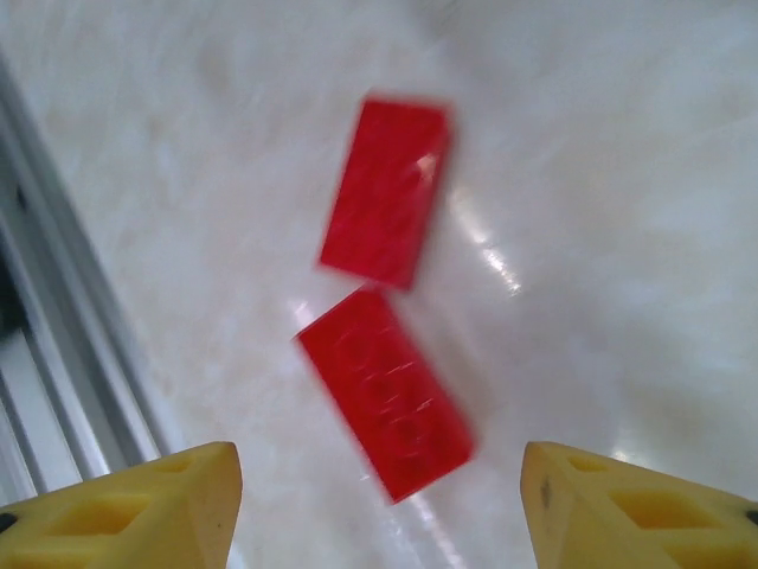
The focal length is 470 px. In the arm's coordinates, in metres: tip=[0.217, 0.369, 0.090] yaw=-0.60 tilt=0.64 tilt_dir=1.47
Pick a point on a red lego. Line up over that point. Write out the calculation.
Red lego: at (409, 427)
Spot straight below the gripper: (441, 419)
Gap right in the image ≈ -0.011 m
Gap up in the image ≈ -0.002 m
Image right, in the arm's axes = (cos(yaw), sin(yaw)) = (cos(-0.60), sin(-0.60)) = (0.825, -0.565)
Image up, in the arm's axes = (-sin(yaw), cos(yaw)) = (0.565, 0.825)
Move = gap right · image right + gap up · image up = -0.011 · (0.825, -0.565) + (-0.002) · (0.565, 0.825) = (-0.010, 0.005) m
New position = tip + move = (0.217, 0.369) + (-0.010, 0.005) = (0.207, 0.374) m
Distance to move = √((-0.010)² + 0.005²) = 0.011 m
Lined up to begin with (within 0.02 m)? 0.011 < 0.02, so yes
